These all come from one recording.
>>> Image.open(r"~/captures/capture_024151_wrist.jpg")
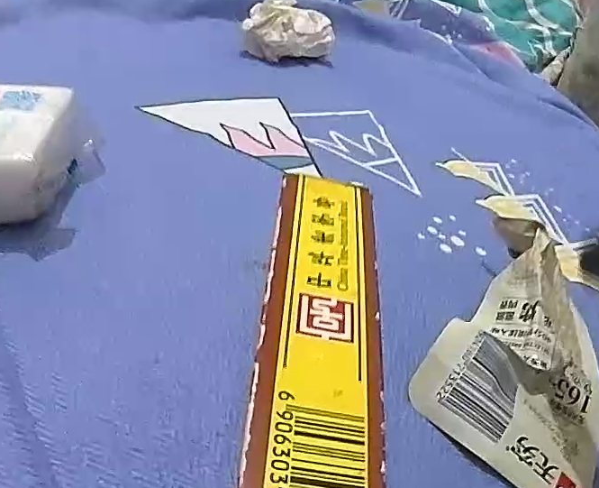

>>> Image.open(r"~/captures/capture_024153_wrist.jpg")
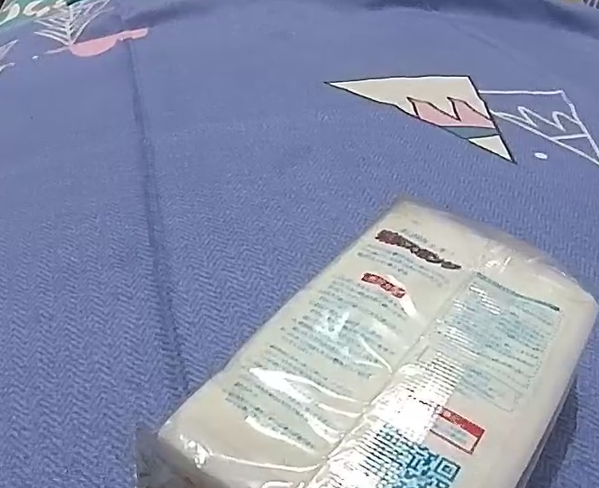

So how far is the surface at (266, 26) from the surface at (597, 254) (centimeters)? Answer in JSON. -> {"answer_cm": 29.8}
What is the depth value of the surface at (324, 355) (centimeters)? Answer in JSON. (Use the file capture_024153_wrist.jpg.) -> {"answer_cm": 10.7}
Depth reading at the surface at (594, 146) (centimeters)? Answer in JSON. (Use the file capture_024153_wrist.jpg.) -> {"answer_cm": 26.5}
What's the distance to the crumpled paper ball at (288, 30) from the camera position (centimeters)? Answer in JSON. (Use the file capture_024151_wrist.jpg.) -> {"answer_cm": 40.0}
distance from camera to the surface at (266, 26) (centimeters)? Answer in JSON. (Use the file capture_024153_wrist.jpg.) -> {"answer_cm": 39.8}
